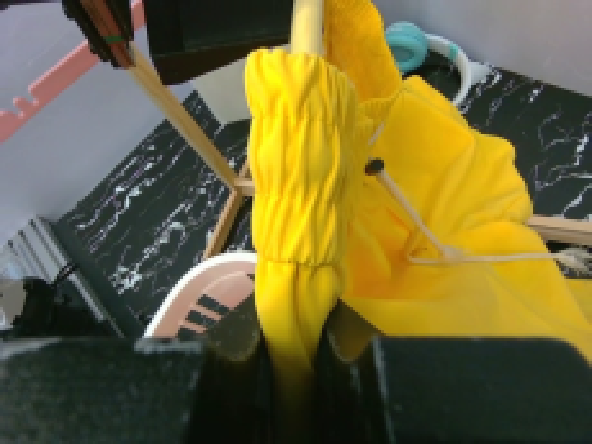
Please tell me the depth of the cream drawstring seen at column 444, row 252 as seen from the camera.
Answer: I'd estimate 348mm.
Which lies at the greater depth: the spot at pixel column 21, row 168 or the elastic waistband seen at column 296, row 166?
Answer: the spot at pixel column 21, row 168
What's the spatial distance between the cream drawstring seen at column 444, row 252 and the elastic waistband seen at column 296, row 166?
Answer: It's about 299mm.
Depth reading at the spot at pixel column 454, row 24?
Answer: Close to 594mm.
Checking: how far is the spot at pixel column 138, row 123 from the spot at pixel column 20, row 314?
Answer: Close to 480mm.
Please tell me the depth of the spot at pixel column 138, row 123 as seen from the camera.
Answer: Maybe 807mm.
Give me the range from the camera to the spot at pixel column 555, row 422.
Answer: 30mm.
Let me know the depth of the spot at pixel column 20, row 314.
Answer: Approximately 476mm.
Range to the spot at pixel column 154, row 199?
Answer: That's 694mm.
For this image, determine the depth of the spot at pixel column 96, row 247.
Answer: About 685mm from the camera.
